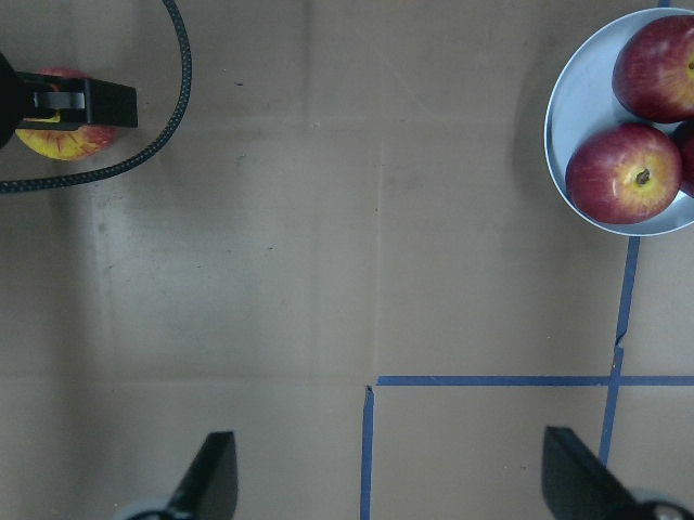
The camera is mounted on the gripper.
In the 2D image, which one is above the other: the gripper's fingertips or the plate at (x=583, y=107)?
the plate at (x=583, y=107)
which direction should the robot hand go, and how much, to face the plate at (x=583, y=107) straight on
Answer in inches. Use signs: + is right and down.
[+7.2, -6.3]
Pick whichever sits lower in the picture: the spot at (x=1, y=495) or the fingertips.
the spot at (x=1, y=495)
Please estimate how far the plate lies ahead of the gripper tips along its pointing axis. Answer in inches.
11.1
